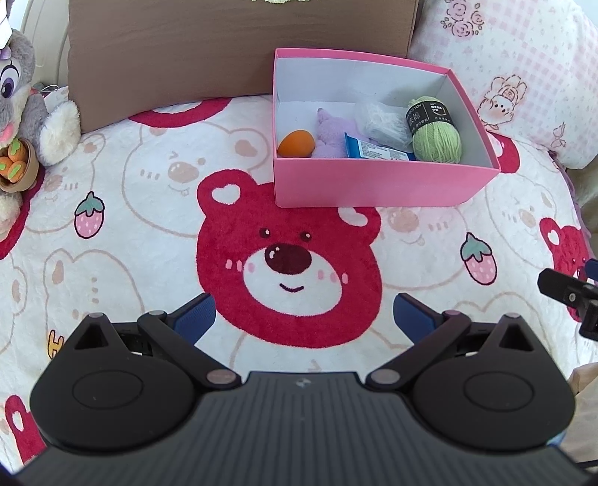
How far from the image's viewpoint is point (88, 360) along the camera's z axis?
5.4cm

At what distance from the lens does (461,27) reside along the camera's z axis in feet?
0.996

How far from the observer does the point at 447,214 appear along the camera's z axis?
37.5 cm

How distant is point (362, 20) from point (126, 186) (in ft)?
1.402

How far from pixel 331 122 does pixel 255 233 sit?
0.622ft

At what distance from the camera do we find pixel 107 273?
30.3 cm

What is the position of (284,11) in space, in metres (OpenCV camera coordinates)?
(-0.023, -0.308, 0.302)

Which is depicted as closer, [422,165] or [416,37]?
[422,165]

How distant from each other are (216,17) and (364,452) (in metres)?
0.459

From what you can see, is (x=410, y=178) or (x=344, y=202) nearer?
(x=410, y=178)

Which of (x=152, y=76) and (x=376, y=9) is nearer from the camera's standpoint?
(x=376, y=9)

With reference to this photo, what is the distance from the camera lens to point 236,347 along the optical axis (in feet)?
0.925

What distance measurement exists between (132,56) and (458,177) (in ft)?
1.672

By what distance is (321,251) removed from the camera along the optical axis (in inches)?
13.35

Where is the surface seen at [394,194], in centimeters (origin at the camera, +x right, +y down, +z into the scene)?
(11.8, -4.6, 33.9)

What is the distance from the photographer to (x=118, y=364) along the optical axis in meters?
0.056

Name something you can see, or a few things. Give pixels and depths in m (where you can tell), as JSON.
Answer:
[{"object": "purple plush", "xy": [331, 136], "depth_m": 0.365}, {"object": "grey plush rabbit", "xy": [18, 97]}, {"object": "blue wrapper", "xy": [378, 151], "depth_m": 0.354}, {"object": "green yarn ball", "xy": [435, 140], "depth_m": 0.345}, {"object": "bear-print blanket", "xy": [123, 194], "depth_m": 0.352}, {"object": "pink box", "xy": [373, 183], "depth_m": 0.312}]

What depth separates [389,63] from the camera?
14.07 inches
